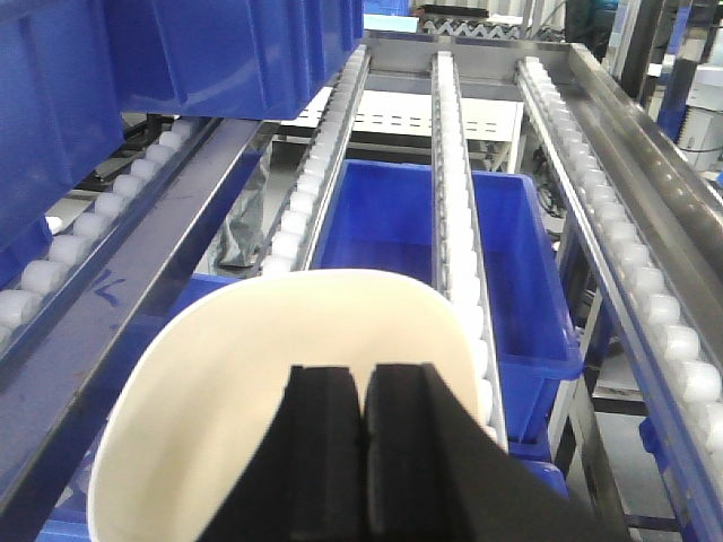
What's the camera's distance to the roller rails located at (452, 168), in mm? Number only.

577

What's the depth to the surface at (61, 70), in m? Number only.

0.457

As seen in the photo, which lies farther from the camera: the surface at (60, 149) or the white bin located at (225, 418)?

surface at (60, 149)

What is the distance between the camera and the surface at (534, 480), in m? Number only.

0.074

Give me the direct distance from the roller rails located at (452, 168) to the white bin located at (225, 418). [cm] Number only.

41.1

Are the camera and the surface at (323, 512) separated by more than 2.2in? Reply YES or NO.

YES

